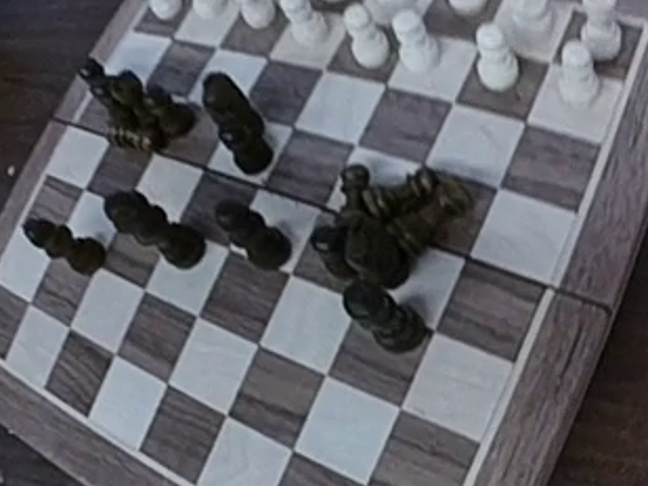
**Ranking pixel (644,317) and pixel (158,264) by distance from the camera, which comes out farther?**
pixel (158,264)

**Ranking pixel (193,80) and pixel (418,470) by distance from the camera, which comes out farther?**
pixel (193,80)

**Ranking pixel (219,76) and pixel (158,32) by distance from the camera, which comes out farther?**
pixel (158,32)

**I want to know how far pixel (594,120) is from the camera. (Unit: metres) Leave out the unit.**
0.253

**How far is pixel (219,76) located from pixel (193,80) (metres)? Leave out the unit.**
0.057

